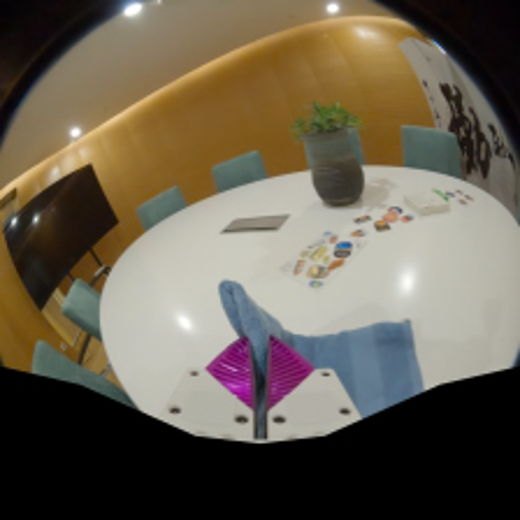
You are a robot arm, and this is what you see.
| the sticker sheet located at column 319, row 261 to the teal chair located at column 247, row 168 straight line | 145.4 centimeters |
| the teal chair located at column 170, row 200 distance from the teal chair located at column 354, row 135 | 171.6 centimeters |
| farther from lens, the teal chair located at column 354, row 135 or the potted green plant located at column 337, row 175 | the teal chair |
